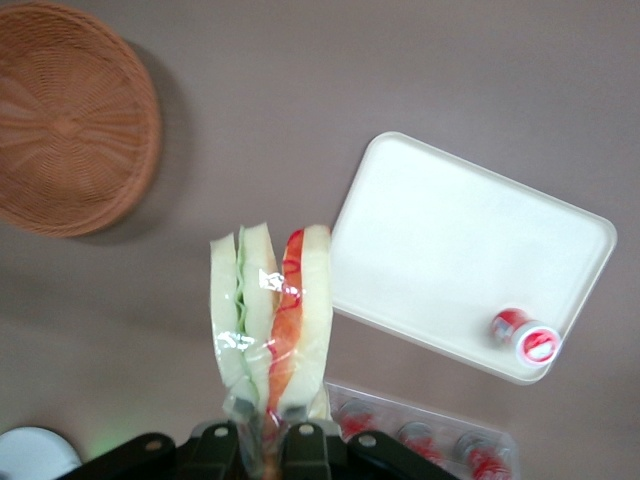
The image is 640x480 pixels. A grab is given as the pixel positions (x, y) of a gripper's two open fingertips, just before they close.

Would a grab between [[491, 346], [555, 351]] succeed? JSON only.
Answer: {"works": true}

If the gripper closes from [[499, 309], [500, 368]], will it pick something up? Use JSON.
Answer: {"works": false, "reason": "slips"}

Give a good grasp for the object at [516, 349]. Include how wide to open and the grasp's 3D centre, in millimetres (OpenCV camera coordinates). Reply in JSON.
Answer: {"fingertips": [[506, 358], [544, 315]], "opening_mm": 78, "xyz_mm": [280, 128, 534]}

